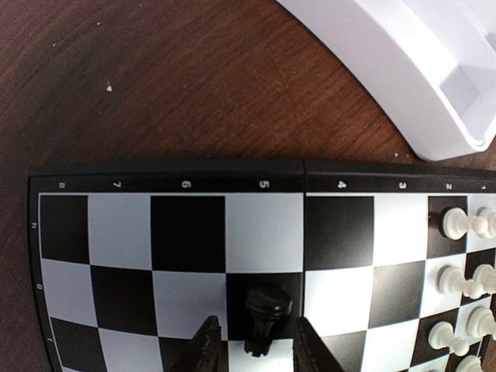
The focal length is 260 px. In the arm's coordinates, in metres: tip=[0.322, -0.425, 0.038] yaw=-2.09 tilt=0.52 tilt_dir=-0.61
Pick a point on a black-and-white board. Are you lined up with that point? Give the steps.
Black-and-white board: pixel (263, 233)
Going straight down, the gripper lands at: (257, 328)
Offset right in the picture ≈ 0.003 m
Offset up in the picture ≈ 0.037 m
Picture right, in the arm's axes = (cos(yaw), sin(yaw)) = (cos(-2.09), sin(-2.09)) = (-0.496, -0.868)
Picture up, in the arm's axes = (-sin(yaw), cos(yaw)) = (0.868, -0.496)
Move = offset right × picture right + offset up × picture up = 0.003 × (-0.496, -0.868) + 0.037 × (0.868, -0.496) = (0.031, -0.021) m
New position = tip + move = (0.322, -0.425) + (0.031, -0.021) = (0.353, -0.446) m
Length of the move = √(0.031² + (-0.021)²) = 0.037 m
Lined up (within 0.02 m)? 0.037 ≥ 0.02, so no
